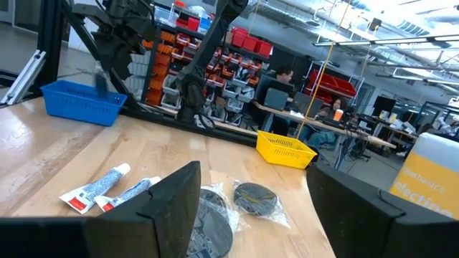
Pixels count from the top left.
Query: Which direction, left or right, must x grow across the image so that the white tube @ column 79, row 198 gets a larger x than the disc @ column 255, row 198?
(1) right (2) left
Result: 2
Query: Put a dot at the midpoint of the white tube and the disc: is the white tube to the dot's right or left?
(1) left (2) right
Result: 1
